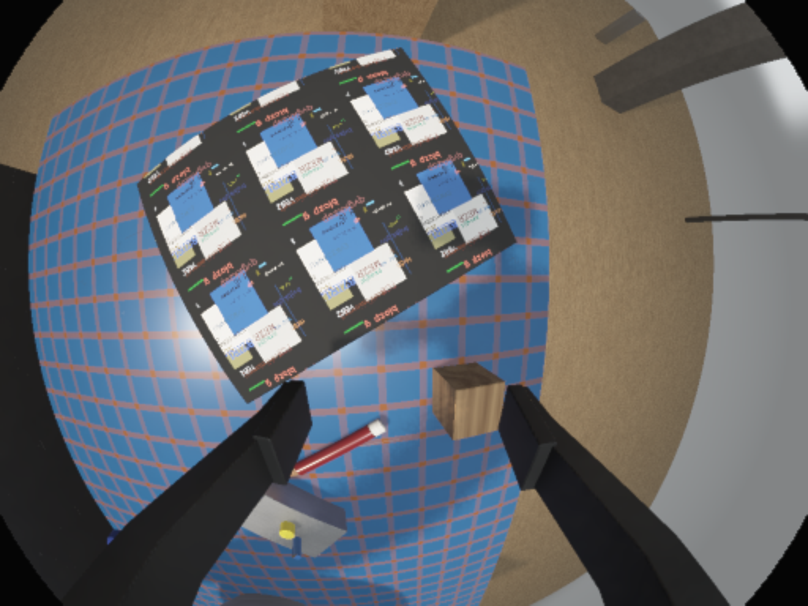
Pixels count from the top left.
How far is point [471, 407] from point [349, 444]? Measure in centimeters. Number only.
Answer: 8.8
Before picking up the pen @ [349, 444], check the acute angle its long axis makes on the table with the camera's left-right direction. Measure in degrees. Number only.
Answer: 30
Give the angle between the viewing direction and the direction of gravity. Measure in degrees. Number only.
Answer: 15
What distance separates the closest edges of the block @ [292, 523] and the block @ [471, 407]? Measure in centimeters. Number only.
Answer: 12.0
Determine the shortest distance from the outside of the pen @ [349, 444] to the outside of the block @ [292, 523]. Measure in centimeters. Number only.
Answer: 0.4
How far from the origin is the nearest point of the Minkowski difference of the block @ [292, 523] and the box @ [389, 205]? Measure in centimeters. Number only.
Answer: 8.1
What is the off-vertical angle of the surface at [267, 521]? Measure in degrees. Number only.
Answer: 90
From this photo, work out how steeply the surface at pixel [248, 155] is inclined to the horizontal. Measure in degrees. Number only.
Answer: 0
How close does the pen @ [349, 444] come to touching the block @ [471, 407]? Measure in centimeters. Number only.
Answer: 3.7
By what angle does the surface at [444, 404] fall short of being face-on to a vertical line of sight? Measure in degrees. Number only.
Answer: 90
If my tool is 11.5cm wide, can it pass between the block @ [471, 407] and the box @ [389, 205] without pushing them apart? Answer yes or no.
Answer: no
